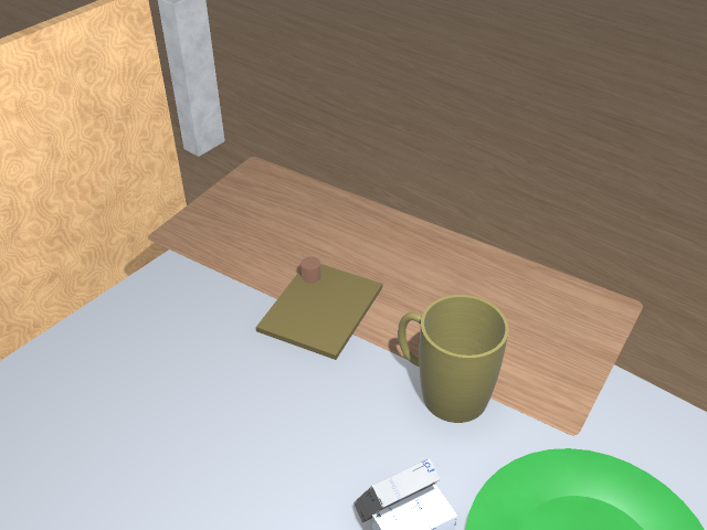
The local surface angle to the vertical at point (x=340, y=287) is 90°.
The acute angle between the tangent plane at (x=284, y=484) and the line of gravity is 90°.
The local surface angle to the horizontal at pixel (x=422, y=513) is 0°.
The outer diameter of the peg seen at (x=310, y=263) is 1.1 in.
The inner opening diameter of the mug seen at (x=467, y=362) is 3.6 in.
